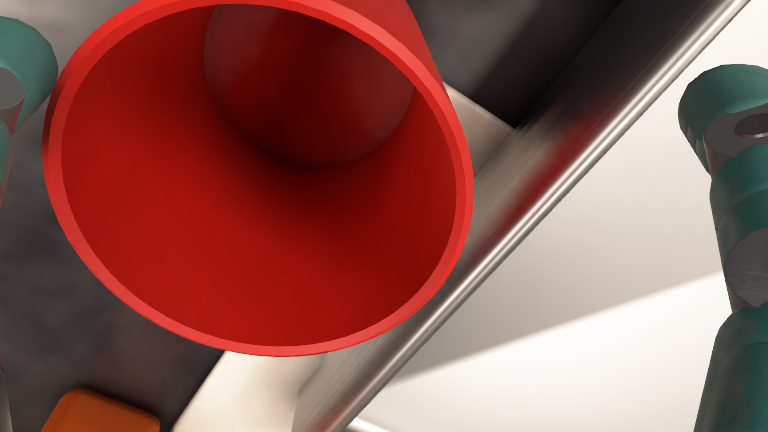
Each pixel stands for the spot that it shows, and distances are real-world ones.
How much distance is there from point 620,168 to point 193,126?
151 mm

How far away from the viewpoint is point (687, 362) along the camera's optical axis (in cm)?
26.1

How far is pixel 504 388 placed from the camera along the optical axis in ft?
0.886

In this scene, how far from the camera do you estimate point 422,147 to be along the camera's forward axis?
0.162 m

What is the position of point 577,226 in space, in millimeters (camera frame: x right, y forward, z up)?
(76, 221, -4)

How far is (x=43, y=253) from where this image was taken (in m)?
0.237

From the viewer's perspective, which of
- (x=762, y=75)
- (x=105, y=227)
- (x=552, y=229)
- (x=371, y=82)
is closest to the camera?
(x=762, y=75)

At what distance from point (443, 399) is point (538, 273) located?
0.279 feet

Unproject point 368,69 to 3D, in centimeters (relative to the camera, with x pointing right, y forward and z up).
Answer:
(-0.5, 19.0, 5.0)

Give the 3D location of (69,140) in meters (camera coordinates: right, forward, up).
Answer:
(-0.062, 0.110, 0.015)

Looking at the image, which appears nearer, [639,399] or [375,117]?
[375,117]

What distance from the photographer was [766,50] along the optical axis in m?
0.185

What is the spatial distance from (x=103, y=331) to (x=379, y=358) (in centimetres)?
13.9

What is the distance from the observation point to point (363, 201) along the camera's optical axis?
180 mm

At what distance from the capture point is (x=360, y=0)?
0.352 feet

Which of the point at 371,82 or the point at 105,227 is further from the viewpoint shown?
the point at 371,82

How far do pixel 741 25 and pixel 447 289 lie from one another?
127 mm

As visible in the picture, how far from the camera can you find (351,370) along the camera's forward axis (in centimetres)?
22.6

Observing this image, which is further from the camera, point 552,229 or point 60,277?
point 60,277

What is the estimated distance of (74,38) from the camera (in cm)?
19.0

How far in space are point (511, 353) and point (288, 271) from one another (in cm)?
13.9

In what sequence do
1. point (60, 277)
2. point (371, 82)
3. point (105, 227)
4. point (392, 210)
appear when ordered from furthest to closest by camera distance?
point (60, 277)
point (371, 82)
point (392, 210)
point (105, 227)

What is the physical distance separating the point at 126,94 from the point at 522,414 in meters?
0.235
